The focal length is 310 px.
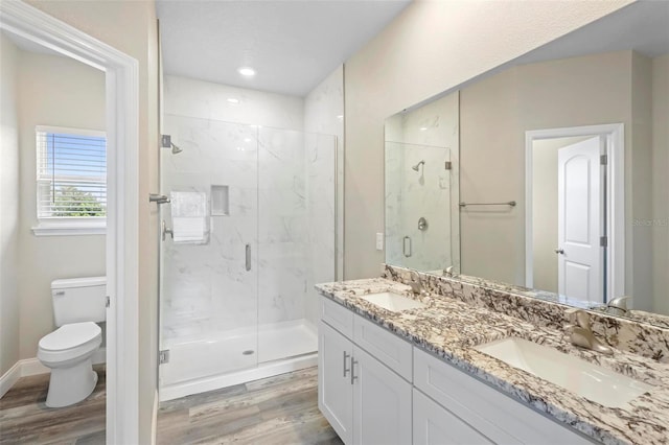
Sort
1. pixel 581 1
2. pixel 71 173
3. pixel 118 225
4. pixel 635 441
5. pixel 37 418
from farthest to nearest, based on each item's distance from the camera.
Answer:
1. pixel 71 173
2. pixel 37 418
3. pixel 118 225
4. pixel 581 1
5. pixel 635 441

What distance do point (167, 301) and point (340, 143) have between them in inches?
84.9

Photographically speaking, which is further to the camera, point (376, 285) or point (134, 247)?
point (376, 285)

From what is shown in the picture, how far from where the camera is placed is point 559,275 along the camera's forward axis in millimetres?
1258

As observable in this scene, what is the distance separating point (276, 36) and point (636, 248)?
240cm

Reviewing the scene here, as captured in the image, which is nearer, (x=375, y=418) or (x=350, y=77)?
(x=375, y=418)

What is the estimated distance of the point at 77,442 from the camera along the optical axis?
182cm

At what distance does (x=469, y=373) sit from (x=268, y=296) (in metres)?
2.66

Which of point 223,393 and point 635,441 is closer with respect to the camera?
point 635,441

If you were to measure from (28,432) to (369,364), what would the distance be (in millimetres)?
2137

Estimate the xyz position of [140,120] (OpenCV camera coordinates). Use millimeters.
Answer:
(-898, -472, 1452)

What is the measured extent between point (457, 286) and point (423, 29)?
150cm

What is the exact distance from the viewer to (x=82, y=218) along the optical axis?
2.58 meters

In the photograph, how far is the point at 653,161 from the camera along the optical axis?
981 mm

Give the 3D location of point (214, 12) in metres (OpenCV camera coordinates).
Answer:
(-0.78, -1.37, 2.04)

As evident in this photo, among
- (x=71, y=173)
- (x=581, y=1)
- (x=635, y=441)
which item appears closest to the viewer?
(x=635, y=441)

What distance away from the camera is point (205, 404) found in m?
2.15

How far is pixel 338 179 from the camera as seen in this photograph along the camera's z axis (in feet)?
9.45

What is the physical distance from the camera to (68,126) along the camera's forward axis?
8.33 feet

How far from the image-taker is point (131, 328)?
4.64 ft

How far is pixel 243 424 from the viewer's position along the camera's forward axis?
194 centimetres

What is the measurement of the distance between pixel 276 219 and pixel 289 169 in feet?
1.78

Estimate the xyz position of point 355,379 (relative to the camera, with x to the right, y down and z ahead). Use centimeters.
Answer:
(10, 77, 153)
